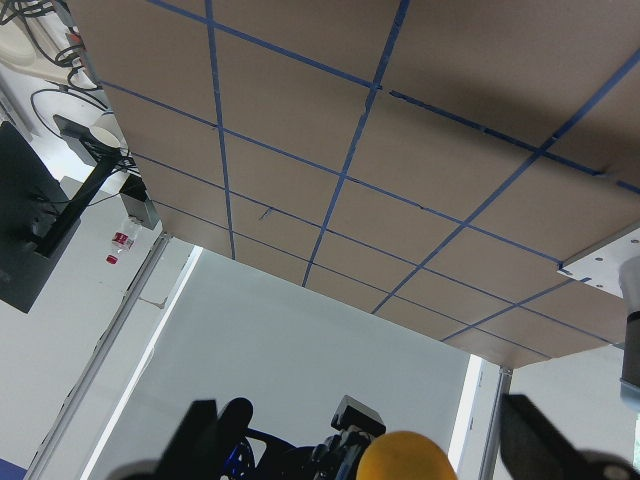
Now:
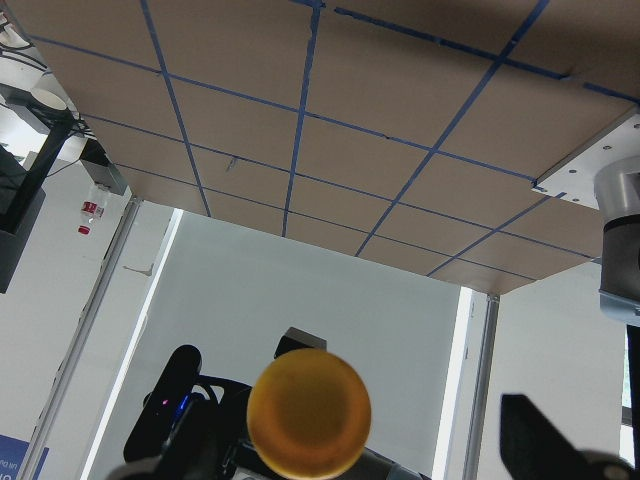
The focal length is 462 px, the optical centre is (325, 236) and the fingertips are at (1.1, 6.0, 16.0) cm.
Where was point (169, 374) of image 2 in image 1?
[223, 423]
